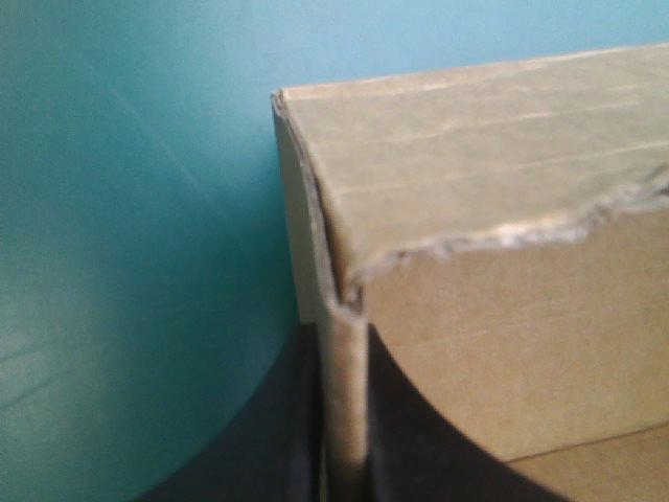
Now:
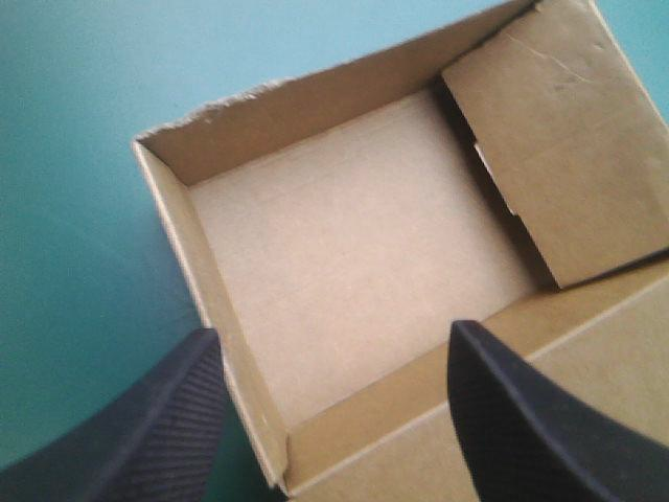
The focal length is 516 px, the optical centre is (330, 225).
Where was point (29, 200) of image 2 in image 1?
[50, 50]
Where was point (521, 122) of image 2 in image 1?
out of view
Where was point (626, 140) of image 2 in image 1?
out of view
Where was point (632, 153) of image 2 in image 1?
out of view
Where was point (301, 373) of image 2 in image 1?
hidden
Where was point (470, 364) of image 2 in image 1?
on the gripper
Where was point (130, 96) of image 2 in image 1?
out of view
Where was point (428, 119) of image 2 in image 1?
out of view
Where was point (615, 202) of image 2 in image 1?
out of view
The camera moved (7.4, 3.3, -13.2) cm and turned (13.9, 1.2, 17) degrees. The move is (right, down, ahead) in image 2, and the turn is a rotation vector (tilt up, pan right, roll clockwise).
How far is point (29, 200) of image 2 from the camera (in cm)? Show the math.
Match in image 1: (50, 50)
Lens distortion: small
Without the rotation = (50, 50) rotated by (-13.9, -1.2, -17) degrees = (25, 266)
Disparity in y = 266 − 200 = 66 px
Pixels from centre = 266 − 225 = 41 px
Depth = (focal length × move down − pixels from centre × move ahead) / disparity = (516 × 3.3 − 41 × (-13.2)) / 66 = (1702.8 − (-541.2)) / 66 = 2244 / 66 = 34.0 cm
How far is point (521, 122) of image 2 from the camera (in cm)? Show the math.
Match in image 1: out of view, so can't triangulate
Depth by eye ≈ 34.7 cm
